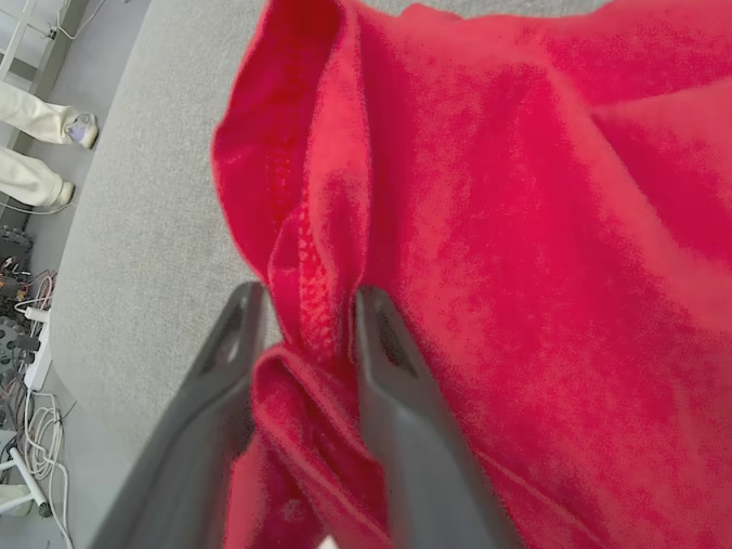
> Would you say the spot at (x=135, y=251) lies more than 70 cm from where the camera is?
no
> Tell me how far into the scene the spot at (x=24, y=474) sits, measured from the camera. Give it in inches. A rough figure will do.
47 in or so.
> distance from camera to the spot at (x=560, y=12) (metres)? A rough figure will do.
Its depth is about 0.16 m.
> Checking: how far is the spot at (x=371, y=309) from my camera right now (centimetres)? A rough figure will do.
That's 10 cm.
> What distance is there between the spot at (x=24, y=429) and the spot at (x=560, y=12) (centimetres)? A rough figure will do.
Just about 160 cm.
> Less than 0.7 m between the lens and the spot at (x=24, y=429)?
no
